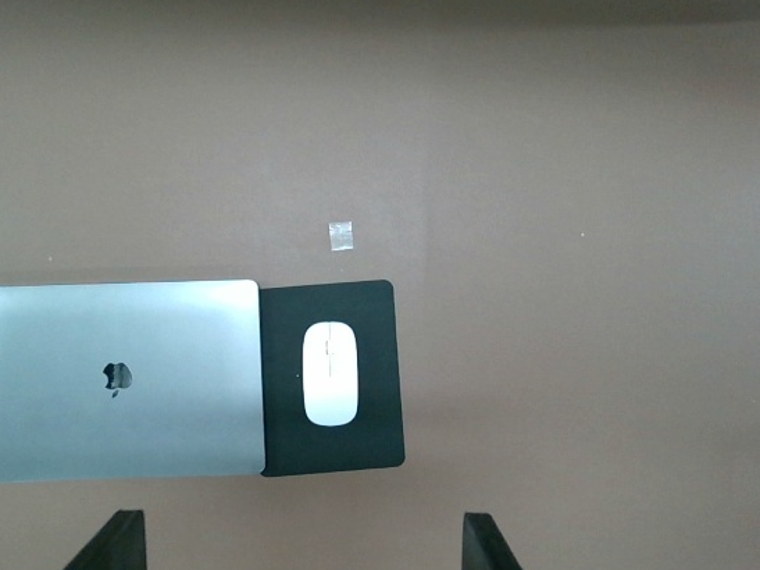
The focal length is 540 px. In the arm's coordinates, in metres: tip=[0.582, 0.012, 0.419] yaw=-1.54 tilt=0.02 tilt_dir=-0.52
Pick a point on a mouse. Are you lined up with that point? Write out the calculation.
Mouse: pixel (331, 373)
Where the gripper would land: (327, 350)
Offset right in the image ~ 0.004 m
Offset up in the image ~ -0.025 m
Image right, in the arm's axes = (cos(yaw), sin(yaw)) = (cos(-1.54), sin(-1.54)) = (0.031, -1.000)
Image up, in the arm's axes = (-sin(yaw), cos(yaw)) = (1.000, 0.031)
Move = offset right * image right + offset up * image up = 0.004 * (0.031, -1.000) + (-0.025) * (1.000, 0.031) = (-0.025, -0.005) m
Target = tip + move = (0.582, 0.012) + (-0.025, -0.005) = (0.557, 0.007) m
Distance to move = sqrt((-0.025)**2 + (-0.005)**2) = 0.025 m
Lined up (within 0.02 m)? 0.025 >= 0.02, so no
